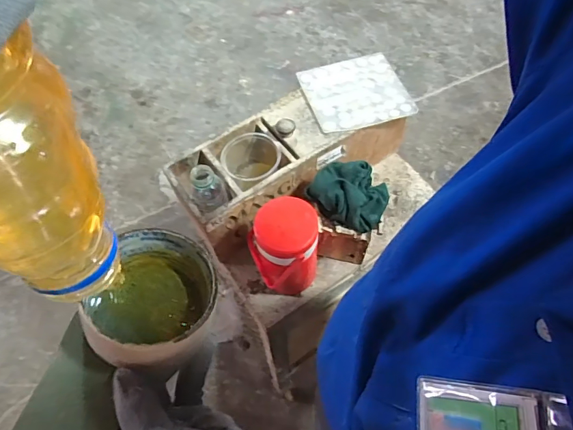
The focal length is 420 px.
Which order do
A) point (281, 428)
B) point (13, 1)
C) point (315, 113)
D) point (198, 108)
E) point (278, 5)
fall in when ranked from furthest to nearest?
point (278, 5) > point (198, 108) > point (281, 428) > point (315, 113) > point (13, 1)

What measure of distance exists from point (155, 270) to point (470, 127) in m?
1.825

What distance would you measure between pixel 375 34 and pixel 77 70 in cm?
146.4

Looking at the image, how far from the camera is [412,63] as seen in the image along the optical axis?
2015 mm

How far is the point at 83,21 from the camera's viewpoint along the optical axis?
87.53 inches

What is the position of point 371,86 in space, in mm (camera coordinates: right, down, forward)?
(179, -268, 873)

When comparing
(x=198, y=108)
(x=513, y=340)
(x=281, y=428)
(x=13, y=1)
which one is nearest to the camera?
(x=13, y=1)

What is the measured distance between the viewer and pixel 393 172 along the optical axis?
37.89 inches

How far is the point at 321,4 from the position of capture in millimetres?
2270

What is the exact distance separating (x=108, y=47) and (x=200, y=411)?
87.23 inches

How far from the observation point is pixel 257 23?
215.8cm

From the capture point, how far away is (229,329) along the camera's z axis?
3.335ft

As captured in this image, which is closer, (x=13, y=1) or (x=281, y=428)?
(x=13, y=1)

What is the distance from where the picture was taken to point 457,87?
1.941 metres

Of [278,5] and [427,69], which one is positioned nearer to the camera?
[427,69]

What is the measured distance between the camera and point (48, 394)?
25.0cm

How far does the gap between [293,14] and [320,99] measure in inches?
61.96

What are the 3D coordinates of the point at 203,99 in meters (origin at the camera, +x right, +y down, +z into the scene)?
(-0.373, -0.518, 1.903)

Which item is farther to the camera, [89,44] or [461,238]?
[89,44]

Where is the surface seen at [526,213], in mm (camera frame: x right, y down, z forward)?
(135, -1, 230)

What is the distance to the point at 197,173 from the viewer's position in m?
0.717

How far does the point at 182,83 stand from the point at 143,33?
1.491 feet

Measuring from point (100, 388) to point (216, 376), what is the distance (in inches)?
44.23
